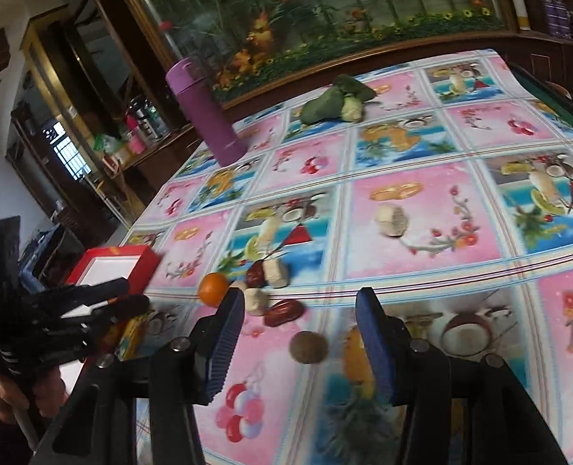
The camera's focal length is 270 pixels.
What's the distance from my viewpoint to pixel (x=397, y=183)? 239 millimetres.
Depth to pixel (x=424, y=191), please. 215 millimetres.
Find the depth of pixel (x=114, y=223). 3320 millimetres.
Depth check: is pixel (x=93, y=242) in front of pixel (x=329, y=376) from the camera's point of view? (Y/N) N.
